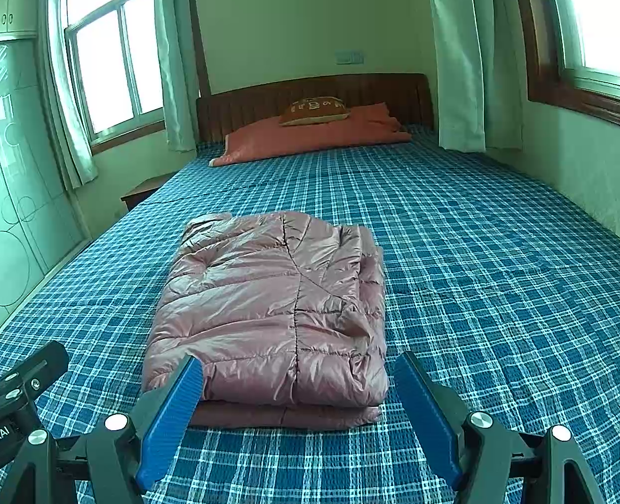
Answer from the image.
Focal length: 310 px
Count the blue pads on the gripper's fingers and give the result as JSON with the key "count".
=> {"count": 2}
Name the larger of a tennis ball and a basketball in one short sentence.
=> A basketball is larger than a tennis ball.
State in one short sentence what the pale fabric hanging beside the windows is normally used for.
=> It is normally used to block light and give privacy.
How far away from the viewer does the small brown cushion seen at (313, 111) sit in centimetres? Use a full sentence.
=> The distance between the lens and the small brown cushion seen at (313, 111) is 152.2 cm.
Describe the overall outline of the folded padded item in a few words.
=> Roughly rectangular
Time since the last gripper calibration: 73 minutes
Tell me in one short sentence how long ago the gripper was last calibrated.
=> The gripper was last calibrated 73 minutes ago.
What's the distance from my viewpoint to the pink padded jacket seen at (274, 310) in centimetres? Use a full sentence.
=> The pink padded jacket seen at (274, 310) lies at roughly 35.9 cm from the camera.
